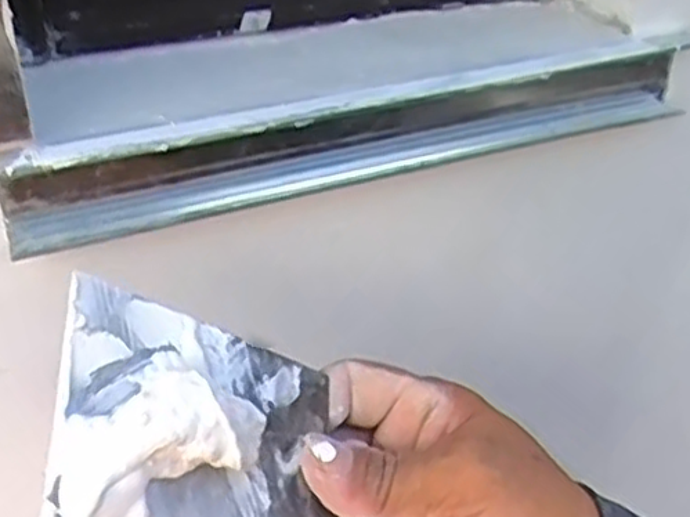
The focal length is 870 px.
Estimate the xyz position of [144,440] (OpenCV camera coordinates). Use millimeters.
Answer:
(-58, 53, 252)

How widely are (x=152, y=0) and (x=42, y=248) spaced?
149mm

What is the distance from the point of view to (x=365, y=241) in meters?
0.53

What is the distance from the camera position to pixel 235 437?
0.870 feet

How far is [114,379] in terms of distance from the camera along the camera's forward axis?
0.27 meters

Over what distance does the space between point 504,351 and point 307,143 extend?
62.4 centimetres

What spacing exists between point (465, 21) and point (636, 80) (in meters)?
0.11

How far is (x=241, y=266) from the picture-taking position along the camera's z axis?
0.51m

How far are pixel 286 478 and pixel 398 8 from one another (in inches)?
13.15

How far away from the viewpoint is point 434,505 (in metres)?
0.29

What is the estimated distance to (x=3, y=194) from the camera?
39.6 cm

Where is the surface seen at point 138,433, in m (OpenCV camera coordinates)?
(-0.060, 0.051, 0.252)

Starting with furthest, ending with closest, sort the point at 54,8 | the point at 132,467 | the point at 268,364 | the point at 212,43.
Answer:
the point at 212,43
the point at 54,8
the point at 268,364
the point at 132,467

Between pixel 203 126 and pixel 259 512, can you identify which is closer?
pixel 259 512

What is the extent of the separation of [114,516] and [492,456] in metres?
0.12

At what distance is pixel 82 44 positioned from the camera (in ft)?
1.50

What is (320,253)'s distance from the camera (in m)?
0.52

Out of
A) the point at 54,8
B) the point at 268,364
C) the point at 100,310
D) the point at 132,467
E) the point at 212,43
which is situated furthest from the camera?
the point at 212,43

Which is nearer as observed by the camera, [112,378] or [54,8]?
[112,378]

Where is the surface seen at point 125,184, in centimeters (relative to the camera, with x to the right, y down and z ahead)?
(-10.5, -3.5, 41.6)

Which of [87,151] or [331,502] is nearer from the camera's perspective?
[331,502]

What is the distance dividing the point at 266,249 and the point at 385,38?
0.14 meters

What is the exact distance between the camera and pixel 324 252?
521mm
